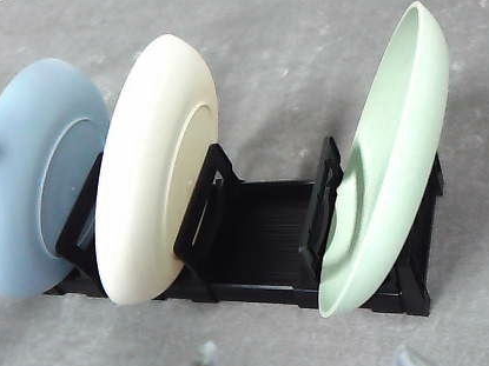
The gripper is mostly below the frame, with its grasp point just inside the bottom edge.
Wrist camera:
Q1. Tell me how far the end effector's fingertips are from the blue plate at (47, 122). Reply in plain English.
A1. 0.329 m from the fingertips.

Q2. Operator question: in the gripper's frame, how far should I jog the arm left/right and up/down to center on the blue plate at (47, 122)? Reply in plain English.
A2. Go 0.183 m to the left and 0.026 m up.

